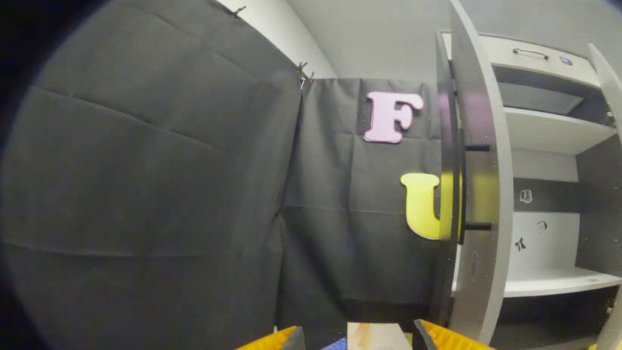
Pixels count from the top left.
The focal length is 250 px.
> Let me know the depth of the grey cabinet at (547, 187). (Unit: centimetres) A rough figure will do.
The depth is 53 centimetres.
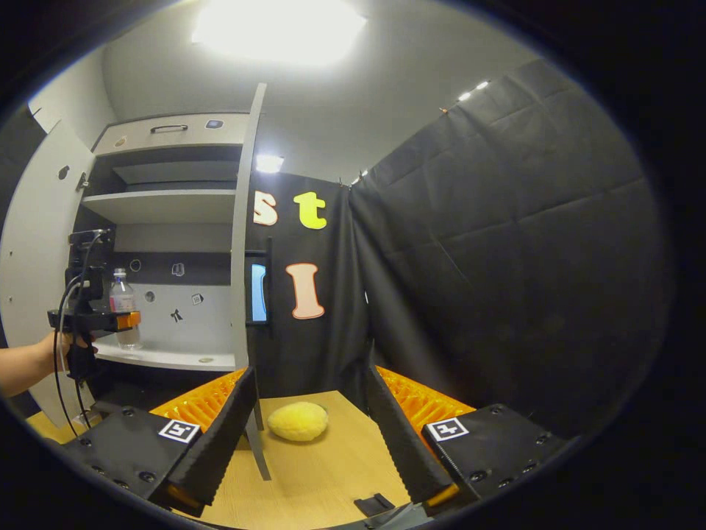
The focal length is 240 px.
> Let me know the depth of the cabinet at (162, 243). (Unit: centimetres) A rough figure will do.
The depth is 60 centimetres.
